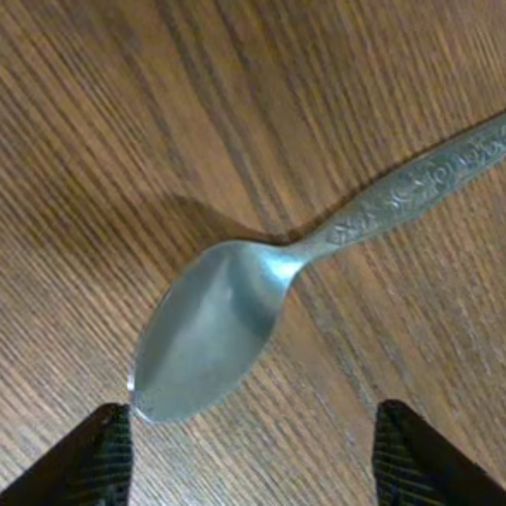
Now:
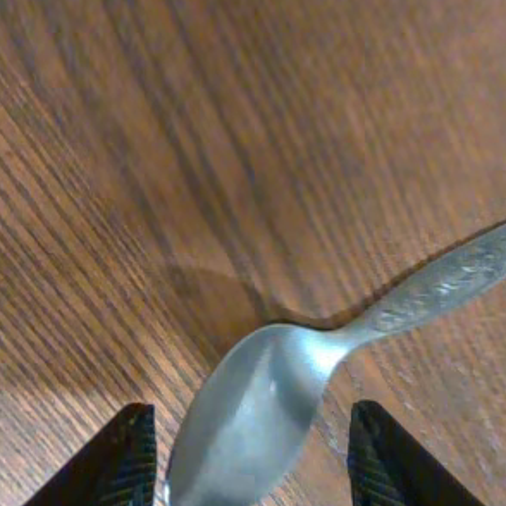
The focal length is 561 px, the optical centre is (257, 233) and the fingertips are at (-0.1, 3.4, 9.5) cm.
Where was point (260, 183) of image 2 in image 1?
[256, 74]
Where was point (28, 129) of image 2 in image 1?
[37, 15]
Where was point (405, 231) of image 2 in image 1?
[392, 127]
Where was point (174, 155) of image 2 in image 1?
[174, 44]
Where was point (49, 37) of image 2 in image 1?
out of view
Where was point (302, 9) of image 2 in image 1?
out of view
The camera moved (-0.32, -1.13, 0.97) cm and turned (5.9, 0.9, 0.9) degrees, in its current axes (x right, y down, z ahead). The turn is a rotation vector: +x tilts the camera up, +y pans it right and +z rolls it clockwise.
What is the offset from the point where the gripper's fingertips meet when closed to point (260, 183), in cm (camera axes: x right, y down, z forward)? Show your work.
In image 1: (256, 74)
Lens distortion: small
With the camera's turn undone = (256, 74) rotated by (-5.9, -0.9, -0.9) degrees = (245, 135)
Disparity in y = 135 - 183 = -48 px
Pixels from centre = 135 - 233 = -98 px
Depth = (focal length · move down - pixels from centre · move ahead) / disparity = (561 · (-1.13) - (-98) · 0.97) / (-48) = (-633.93 - (-95.06)) / (-48) = -538.87 / (-48) = 11.2 cm
Right of the camera = (x - centre x) · depth / focal length = (260 - 257) · 11.2 / 561 = 0.1 cm
Down from the camera = (y - centre y) · depth / focal length = (183 - 233) · 11.2 / 561 = -1.0 cm
From the fingertips = (right, down, depth) - fingertips = (0.1, -1.0, 11.2) - (-0.1, 3.4, 9.5) = (0.2, -4.4, 1.7) cm
Between the fingers? no
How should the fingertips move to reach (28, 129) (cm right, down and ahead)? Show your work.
In image 1: (37, 15)
Lens distortion: small
With the camera's turn undone = (37, 15) rotated by (-5.9, -0.9, -0.9) degrees = (31, 81)
Disparity in y = 81 - 129 = -48 px
Pixels from centre = 81 - 233 = -152 px
Depth = (focal length · move down - pixels from centre · move ahead) / disparity = (561 · (-1.13) - (-152) · 0.97) / (-48) = (-633.93 - (-147.44)) / (-48) = -486.49 / (-48) = 10.1 cm
Right of the camera = (x - centre x) · depth / focal length = (28 - 257) · 10.1 / 561 = -4.1 cm
Down from the camera = (y - centre y) · depth / focal length = (129 - 233) · 10.1 / 561 = -1.9 cm
From the fingertips = (right, down, depth) - fingertips = (-4.1, -1.9, 10.1) - (-0.1, 3.4, 9.5) = (-4.0, -5.3, 0.6) cm
Between the fingers? no
